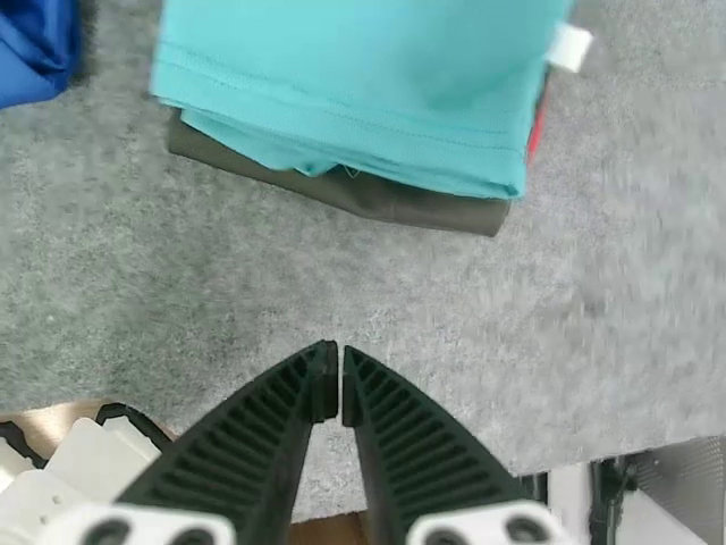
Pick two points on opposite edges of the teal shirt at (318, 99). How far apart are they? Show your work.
Real size: about 14.1 cm
Endpoints: (161, 99), (535, 99)
Apparent size = 535 - 161 = 374 px
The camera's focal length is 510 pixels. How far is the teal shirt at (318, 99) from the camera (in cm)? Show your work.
Depth = focal length * real size / apparent size = 510 * 14.1 / 374 = 19.2 cm
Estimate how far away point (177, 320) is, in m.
0.25
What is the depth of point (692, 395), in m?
0.33
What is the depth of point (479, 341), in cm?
28.9
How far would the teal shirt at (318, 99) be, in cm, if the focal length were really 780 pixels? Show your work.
Depth = focal length * real size / apparent size = 780 * 14.1 / 374 = 29.4 cm
